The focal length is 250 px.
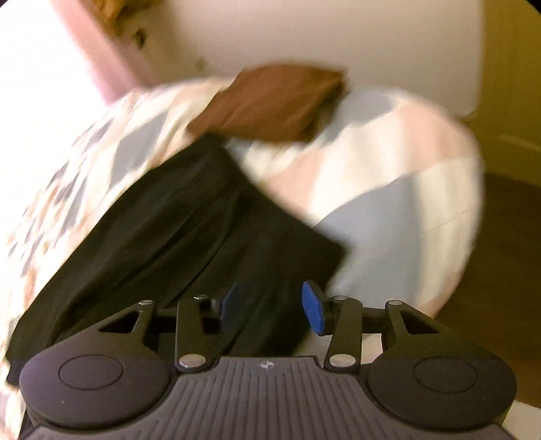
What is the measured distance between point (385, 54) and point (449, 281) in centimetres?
118.6

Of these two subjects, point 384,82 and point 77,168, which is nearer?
point 77,168

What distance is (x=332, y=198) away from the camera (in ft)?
0.799

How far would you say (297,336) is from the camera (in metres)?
0.179

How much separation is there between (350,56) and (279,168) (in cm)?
113.6

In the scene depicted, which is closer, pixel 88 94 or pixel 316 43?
pixel 316 43

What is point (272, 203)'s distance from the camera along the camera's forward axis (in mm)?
275

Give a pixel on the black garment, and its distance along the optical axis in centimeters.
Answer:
(176, 230), 30.0 centimeters

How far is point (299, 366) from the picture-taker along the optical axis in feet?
0.187

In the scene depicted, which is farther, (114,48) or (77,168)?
(114,48)

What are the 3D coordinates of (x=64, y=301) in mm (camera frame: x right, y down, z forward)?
(-373, 129, 339)

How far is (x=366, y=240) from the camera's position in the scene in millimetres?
201

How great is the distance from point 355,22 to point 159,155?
1.080m

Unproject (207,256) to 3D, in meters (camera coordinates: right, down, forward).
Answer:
(-0.067, 0.029, 0.271)

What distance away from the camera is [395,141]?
257 mm

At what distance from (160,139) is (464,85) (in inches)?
49.05

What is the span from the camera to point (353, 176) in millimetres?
248

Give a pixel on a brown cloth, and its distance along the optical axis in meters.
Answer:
[271,105], 0.344 meters

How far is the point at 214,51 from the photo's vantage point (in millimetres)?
1447
